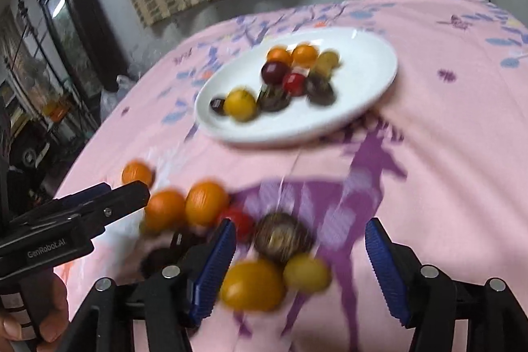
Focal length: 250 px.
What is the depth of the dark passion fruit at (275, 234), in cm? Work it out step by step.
Physical size ≈ 4.2 cm
Edges: (255, 223), (308, 252)
Size in pixels = √((308 − 255)² + (252 − 223)²) = 60 px
Depth = focal length × physical size ÷ size in pixels = 250 × 4.2 ÷ 60 = 17.5 cm
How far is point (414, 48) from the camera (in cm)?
30.8
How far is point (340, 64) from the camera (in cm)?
31.8
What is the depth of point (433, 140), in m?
0.18
